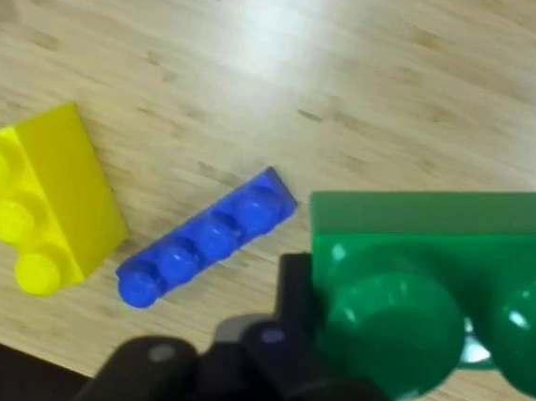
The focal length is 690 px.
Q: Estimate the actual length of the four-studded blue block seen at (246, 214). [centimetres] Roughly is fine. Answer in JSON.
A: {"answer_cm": 13}
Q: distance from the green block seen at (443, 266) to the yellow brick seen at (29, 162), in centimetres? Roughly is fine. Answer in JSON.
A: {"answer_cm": 30}
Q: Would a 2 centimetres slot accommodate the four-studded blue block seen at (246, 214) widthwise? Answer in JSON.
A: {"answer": false}
